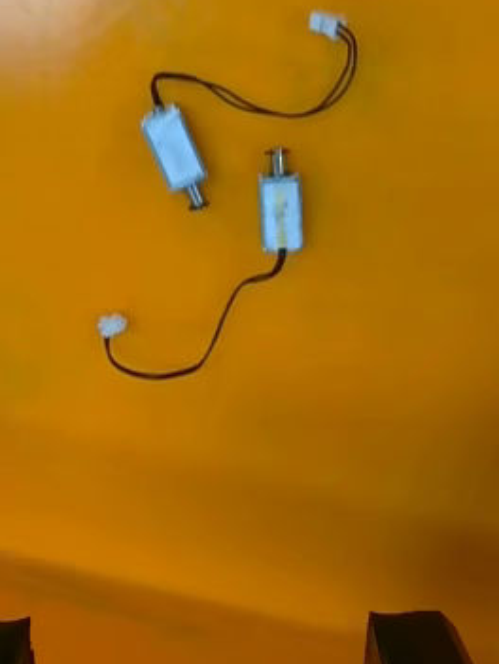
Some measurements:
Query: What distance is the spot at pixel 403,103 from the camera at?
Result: Its depth is about 8.0 inches.
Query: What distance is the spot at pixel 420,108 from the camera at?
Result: Its depth is about 8.0 inches.
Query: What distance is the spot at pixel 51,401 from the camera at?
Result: Its depth is about 9.3 inches.
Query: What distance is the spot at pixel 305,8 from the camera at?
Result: Its depth is about 7.6 inches.
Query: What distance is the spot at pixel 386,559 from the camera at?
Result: Its depth is about 10.3 inches.
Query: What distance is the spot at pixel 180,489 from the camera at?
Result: Its depth is about 9.8 inches.
